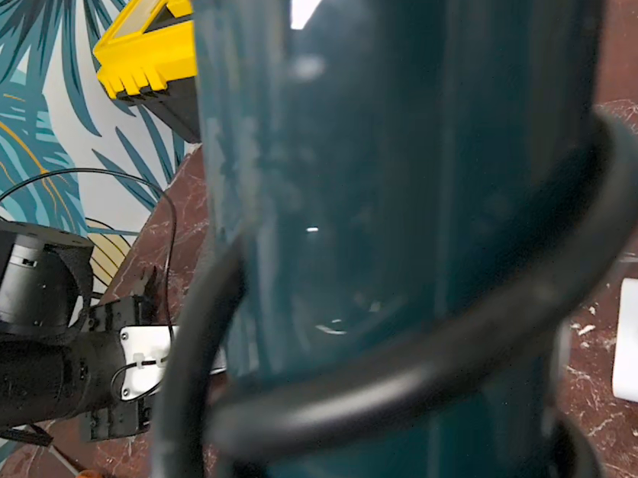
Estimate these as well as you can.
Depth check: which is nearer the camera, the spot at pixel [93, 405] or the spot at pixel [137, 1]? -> spot at pixel [93, 405]
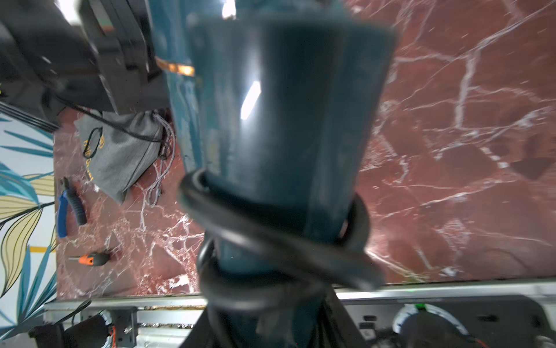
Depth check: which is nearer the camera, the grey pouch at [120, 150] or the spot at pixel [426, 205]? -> spot at pixel [426, 205]
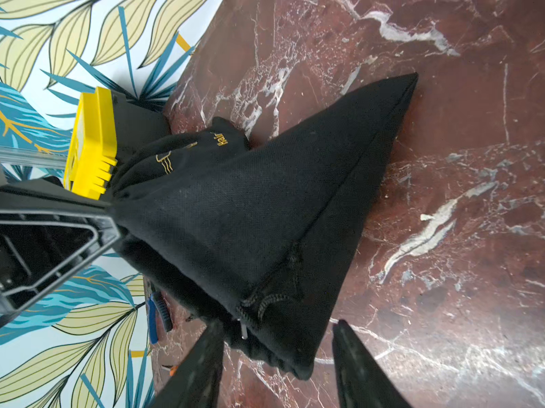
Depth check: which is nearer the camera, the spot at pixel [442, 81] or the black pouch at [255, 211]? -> black pouch at [255, 211]
